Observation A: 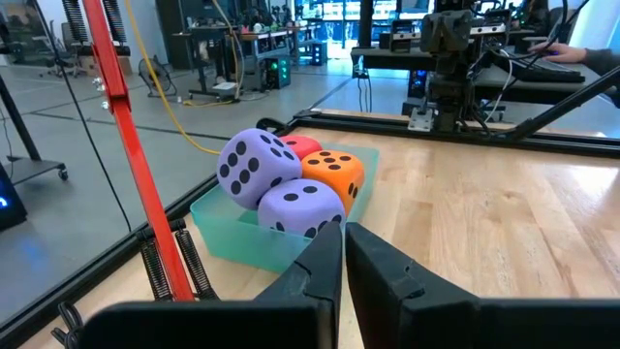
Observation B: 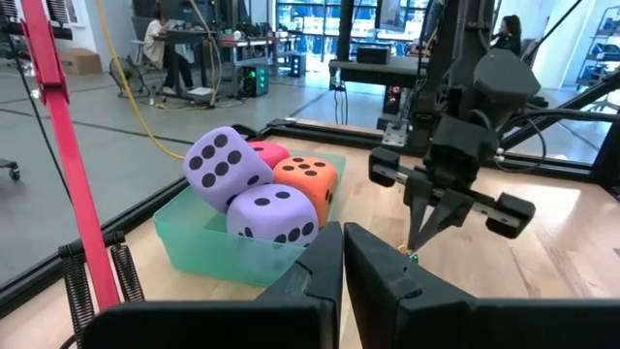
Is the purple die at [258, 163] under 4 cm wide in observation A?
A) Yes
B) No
B) No
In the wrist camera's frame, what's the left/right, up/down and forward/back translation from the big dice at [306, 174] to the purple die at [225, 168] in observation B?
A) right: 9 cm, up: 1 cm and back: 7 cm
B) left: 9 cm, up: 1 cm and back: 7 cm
B) left: 9 cm, up: 1 cm and back: 7 cm
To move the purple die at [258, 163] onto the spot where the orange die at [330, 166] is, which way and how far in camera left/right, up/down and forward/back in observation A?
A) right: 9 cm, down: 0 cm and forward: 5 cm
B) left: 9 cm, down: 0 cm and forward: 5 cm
A) right: 9 cm, down: 0 cm and forward: 5 cm
